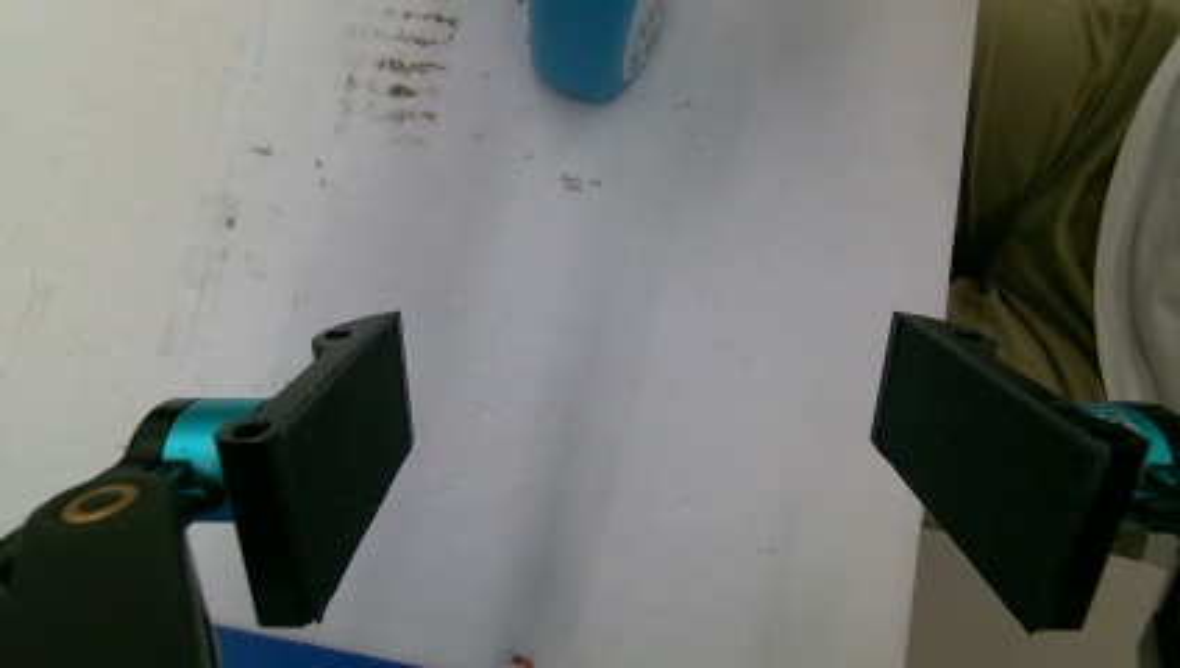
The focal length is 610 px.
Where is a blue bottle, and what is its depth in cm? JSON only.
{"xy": [591, 34], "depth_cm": 20.6}
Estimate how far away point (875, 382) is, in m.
0.25
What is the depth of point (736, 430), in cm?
24.1
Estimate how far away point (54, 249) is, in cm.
23.6
